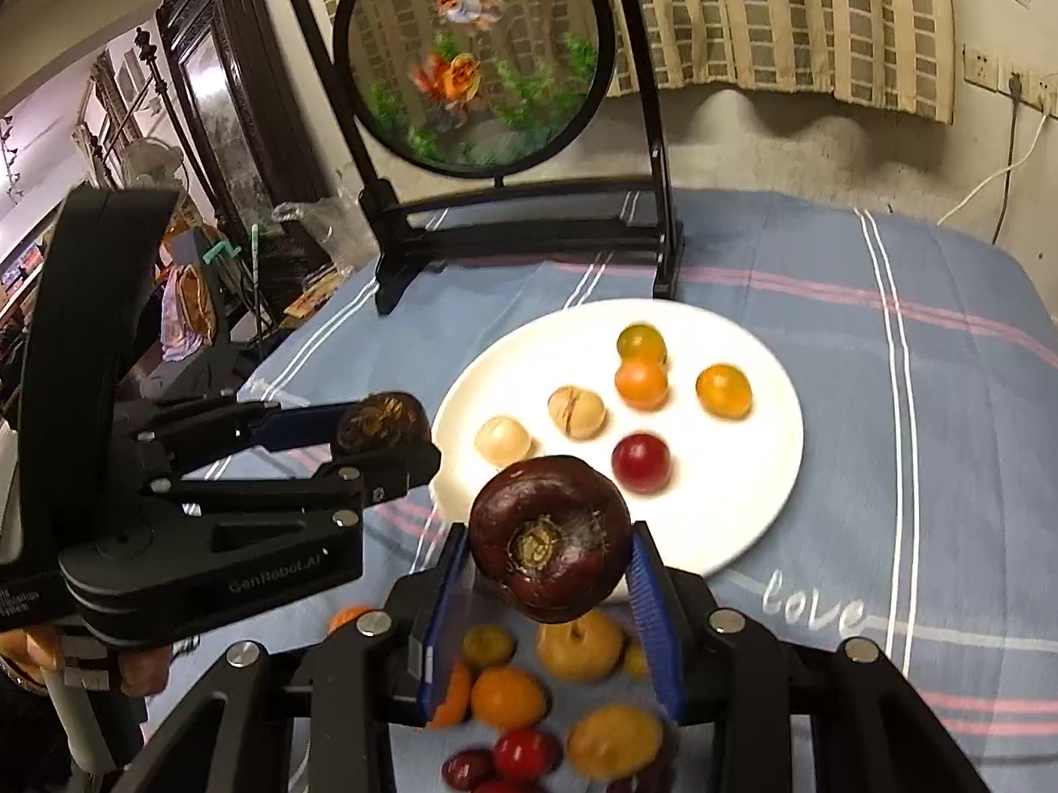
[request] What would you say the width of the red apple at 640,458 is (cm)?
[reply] 3.6
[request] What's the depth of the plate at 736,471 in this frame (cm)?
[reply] 28.1
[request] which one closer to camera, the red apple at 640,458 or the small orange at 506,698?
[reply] small orange
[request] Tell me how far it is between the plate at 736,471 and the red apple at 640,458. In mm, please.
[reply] 68
